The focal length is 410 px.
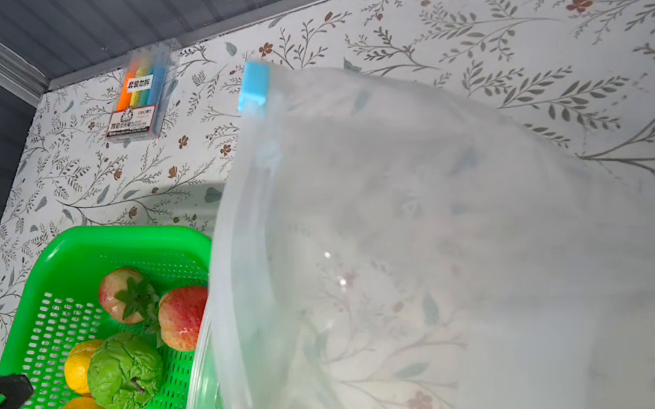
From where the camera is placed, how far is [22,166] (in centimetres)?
64.5

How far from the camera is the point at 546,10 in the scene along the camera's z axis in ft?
1.275

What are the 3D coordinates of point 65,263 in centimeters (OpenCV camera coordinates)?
(-27.9, 5.8, 38.7)

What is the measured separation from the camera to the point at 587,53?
0.363m

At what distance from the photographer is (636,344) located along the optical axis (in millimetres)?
280

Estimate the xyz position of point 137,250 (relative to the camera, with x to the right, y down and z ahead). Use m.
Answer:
(-0.182, 0.041, 0.358)

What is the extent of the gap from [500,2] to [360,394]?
0.336 meters

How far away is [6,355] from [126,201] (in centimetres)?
22.1

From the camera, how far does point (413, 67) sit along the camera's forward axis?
1.365ft

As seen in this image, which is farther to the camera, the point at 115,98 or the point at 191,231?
the point at 115,98

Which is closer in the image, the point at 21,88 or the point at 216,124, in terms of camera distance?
the point at 216,124

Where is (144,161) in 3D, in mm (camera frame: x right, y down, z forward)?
(-249, -53, 521)

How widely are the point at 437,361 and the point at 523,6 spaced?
29.0 centimetres

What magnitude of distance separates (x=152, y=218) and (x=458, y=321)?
36.1 cm

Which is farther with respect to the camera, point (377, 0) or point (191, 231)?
point (377, 0)

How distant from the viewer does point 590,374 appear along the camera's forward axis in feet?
0.915

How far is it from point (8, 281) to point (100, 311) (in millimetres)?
259

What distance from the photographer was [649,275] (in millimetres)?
291

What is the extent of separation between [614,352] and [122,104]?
1.929 feet

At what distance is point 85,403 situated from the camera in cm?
36.4

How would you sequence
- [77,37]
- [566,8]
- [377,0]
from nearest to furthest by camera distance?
[566,8], [377,0], [77,37]

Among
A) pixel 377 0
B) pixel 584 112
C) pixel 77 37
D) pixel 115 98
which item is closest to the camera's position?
pixel 584 112

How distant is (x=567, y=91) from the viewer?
0.356 meters
